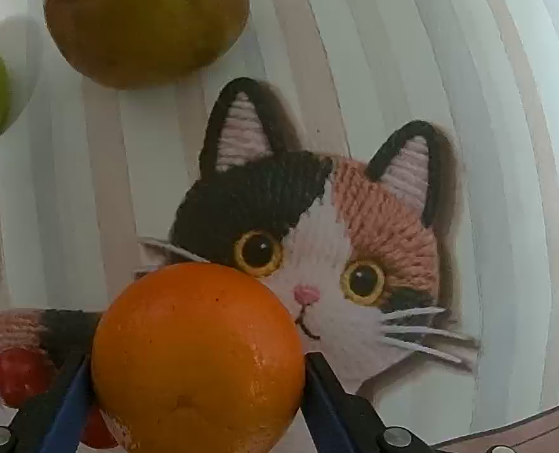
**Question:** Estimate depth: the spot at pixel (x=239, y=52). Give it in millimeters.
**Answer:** 140 mm

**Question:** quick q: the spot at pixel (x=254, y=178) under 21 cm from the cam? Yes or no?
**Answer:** yes

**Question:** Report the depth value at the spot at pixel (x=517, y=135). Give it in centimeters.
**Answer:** 13.9 cm

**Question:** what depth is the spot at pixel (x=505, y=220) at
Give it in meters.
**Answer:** 0.139 m

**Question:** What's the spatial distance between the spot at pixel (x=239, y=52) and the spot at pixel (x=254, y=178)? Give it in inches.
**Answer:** 2.0 in

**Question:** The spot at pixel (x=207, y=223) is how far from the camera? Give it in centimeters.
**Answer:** 14.0 cm

